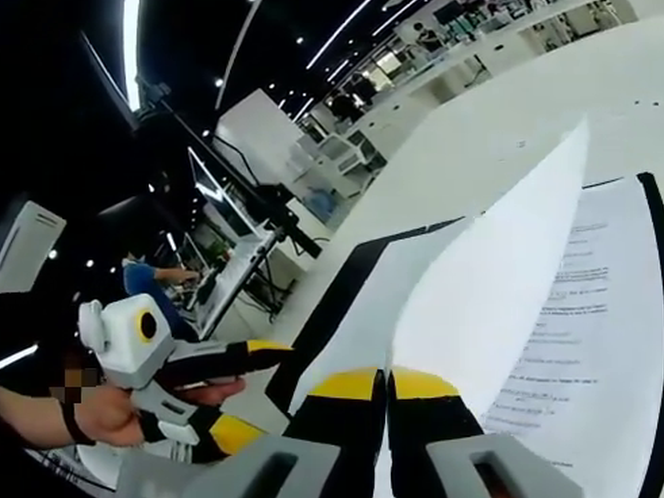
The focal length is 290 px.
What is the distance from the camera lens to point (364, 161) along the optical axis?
10.292ft

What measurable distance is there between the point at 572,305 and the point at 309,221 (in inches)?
80.41

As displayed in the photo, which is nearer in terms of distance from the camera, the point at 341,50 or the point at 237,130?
the point at 237,130

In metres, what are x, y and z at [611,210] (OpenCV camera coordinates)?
(0.227, -0.032, 0.149)

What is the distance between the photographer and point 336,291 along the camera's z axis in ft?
1.562

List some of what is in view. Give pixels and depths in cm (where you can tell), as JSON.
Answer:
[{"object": "raised page", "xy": [502, 272]}, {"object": "printed sheet", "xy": [597, 307], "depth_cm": 12.2}]

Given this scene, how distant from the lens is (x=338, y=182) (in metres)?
3.693

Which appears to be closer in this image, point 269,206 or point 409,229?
point 409,229

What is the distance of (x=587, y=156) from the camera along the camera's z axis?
21.1cm

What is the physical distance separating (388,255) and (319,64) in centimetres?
599.2

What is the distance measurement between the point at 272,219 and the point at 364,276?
36.0cm

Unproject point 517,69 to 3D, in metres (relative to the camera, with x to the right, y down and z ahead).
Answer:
(0.534, -0.551, 0.602)

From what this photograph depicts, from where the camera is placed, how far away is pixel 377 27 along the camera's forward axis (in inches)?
181.69

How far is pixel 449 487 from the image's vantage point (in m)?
0.040

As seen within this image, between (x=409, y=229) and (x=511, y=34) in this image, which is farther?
(x=511, y=34)

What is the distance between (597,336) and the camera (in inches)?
4.38

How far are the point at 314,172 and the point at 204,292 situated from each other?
3.458 m

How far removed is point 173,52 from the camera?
2.424m
